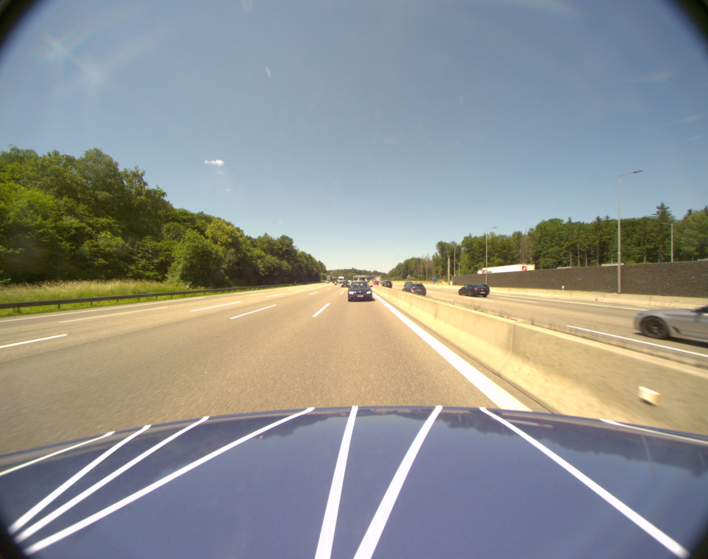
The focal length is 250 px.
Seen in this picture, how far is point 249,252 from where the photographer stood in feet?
182

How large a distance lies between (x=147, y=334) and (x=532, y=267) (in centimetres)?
5414

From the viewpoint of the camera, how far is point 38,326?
10.6 m

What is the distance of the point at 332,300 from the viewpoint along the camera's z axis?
774 inches

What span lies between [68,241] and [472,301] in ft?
158

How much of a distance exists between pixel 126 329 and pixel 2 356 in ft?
11.1

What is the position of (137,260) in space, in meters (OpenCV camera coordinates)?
(-36.95, -3.62, 42.13)

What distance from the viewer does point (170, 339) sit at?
755 centimetres

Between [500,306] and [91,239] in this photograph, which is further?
[91,239]

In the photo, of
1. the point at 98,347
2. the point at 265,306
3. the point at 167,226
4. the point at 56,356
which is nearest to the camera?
the point at 56,356

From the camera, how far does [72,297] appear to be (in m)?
20.2

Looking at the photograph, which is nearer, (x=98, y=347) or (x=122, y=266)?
(x=98, y=347)

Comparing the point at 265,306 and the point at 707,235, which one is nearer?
the point at 265,306

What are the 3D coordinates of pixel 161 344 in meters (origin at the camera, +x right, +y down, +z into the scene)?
(-5.46, 1.75, 6.98)

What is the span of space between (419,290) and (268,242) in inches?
2535

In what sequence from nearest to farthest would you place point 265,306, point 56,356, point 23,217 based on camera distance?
point 56,356 < point 265,306 < point 23,217

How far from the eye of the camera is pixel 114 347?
679cm

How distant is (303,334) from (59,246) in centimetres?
3604

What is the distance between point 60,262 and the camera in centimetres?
2750

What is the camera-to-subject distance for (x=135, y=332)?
8881 millimetres

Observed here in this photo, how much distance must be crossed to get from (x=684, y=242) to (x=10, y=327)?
448ft

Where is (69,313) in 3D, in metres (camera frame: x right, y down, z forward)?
(-18.02, 1.97, 15.68)

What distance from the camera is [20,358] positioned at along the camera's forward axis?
5.95 meters
